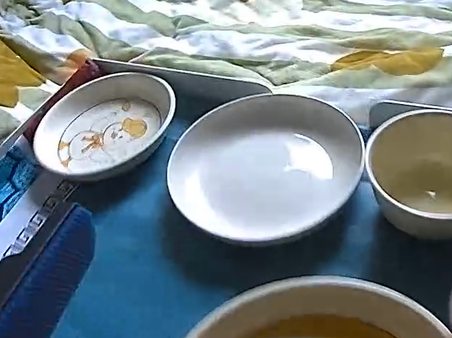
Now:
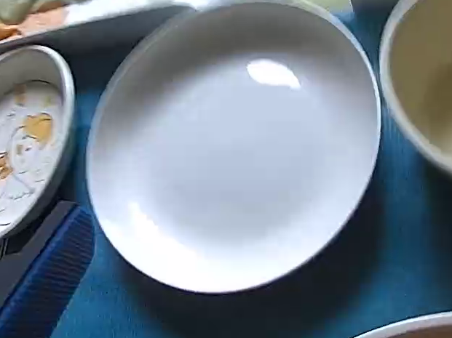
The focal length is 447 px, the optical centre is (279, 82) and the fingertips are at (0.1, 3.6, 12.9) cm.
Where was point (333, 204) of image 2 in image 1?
[315, 214]
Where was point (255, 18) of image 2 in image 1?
[309, 109]
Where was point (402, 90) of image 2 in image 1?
[376, 166]
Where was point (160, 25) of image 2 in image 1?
[247, 96]
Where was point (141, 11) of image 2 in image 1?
[240, 82]
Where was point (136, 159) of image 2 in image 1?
[200, 161]
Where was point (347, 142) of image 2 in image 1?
[336, 187]
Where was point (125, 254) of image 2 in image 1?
[176, 203]
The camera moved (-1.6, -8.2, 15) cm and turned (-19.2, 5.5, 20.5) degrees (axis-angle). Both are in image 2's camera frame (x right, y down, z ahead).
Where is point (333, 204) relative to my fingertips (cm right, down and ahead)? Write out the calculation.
In image 1: (315, 214)
Lens distortion: small
Without the rotation = (315, 214) rotated by (19.2, -5.5, -20.5) degrees = (288, 51)
Shift in y = 51 - 204 = -153 px
Pixels from centre = 51 - 82 = -31 px
Depth = (focal length * move down - pixels from centre * move ahead) / shift = (447 * (-8.2) - (-31) * 15) / (-153) = (-3665.4 - (-465)) / (-153) = -3200.4 / (-153) = 20.9 cm
Right of the camera ≈ 2.6 cm
Down from the camera ≈ 5.9 cm
From the fingertips = (right, down, depth) - fingertips = (2.6, 5.9, 20.9) - (0.1, 3.6, 12.9) = (2.5, 2.3, 8.0) cm
Between the fingers? no
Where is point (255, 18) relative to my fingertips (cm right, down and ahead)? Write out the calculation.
In image 1: (309, 109)
Lens distortion: small
Without the rotation = (309, 109) rotated by (19.2, -5.5, -20.5) degrees = (247, -46)
Shift in y = -46 - 18 = -64 px
Pixels from centre = -46 - 82 = -128 px
Depth = (focal length * move down - pixels from centre * move ahead) / shift = (447 * (-8.2) - (-128) * 15) / (-64) = (-3665.4 - (-1920)) / (-64) = -1745.4 / (-64) = 27.3 cm
Right of the camera = (x - centre x) * depth / focal length = (255 - 279) * 27.3 / 447 = -1.5 cm
Down from the camera = (y - centre y) * depth / focal length = (18 - 82) * 27.3 / 447 = -3.9 cm
From the fingertips = (right, down, depth) - fingertips = (-1.5, -3.9, 27.3) - (0.1, 3.6, 12.9) = (-1.6, -7.5, 14.4) cm
Between the fingers? no
